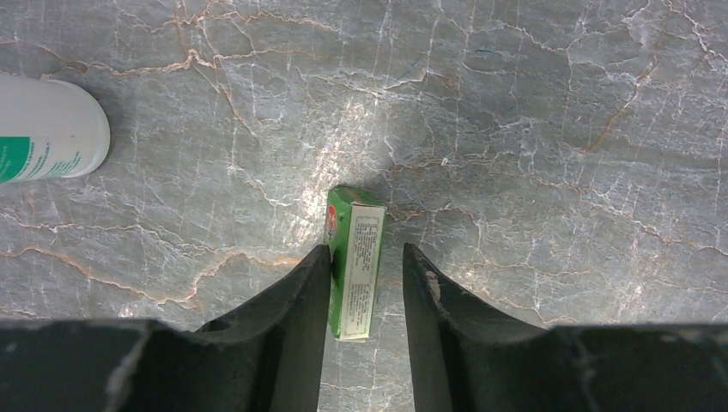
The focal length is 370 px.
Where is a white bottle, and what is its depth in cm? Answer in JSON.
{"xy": [47, 142], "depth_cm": 14.9}
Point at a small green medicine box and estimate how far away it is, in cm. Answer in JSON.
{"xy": [356, 257], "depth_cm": 14.5}
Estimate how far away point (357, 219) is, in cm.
14.0
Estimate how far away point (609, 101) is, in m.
0.15
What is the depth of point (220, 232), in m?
0.18
